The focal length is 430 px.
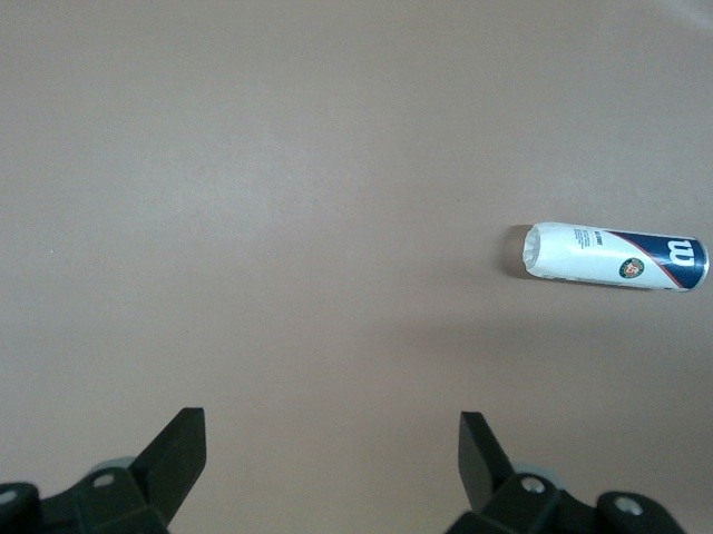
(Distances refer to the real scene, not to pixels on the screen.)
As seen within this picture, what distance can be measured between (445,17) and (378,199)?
0.868 feet

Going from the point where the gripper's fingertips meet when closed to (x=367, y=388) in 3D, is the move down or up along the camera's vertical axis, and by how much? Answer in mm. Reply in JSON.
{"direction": "down", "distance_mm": 112}

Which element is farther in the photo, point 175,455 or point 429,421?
point 429,421

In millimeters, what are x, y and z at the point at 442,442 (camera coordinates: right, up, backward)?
(125, -257, -649)

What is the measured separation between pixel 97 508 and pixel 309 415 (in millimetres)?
580

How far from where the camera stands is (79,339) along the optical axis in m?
0.644

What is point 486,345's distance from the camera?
63.3 cm

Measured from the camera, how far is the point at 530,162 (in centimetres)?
60.6

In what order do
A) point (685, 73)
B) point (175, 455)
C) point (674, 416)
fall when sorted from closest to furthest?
1. point (175, 455)
2. point (685, 73)
3. point (674, 416)

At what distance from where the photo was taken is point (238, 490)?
2.179 ft

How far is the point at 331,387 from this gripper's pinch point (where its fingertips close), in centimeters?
49.4

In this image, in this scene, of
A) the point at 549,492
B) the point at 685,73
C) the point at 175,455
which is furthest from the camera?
the point at 685,73

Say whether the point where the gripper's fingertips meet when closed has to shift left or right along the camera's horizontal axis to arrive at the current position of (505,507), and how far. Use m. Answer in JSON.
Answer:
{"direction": "right", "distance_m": 0.043}

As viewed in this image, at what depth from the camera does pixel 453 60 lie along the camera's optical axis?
1.947ft

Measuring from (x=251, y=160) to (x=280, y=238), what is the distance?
11.8 centimetres

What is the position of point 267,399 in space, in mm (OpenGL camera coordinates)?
(-138, -193, -648)

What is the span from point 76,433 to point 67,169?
0.400 m

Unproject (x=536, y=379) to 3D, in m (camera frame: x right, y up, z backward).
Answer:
(0.261, -0.160, -0.637)

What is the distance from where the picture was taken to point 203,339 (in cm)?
64.1

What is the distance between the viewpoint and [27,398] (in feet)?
2.149

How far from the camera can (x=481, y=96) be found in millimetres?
598

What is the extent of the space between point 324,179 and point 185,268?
9.52 inches

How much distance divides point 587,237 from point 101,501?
579 mm

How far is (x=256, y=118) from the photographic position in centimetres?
60.7

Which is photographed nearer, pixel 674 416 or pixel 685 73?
pixel 685 73

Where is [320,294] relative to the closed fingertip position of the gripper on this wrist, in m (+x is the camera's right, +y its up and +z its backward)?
(-0.047, 0.029, -0.466)

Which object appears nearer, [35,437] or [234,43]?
[234,43]
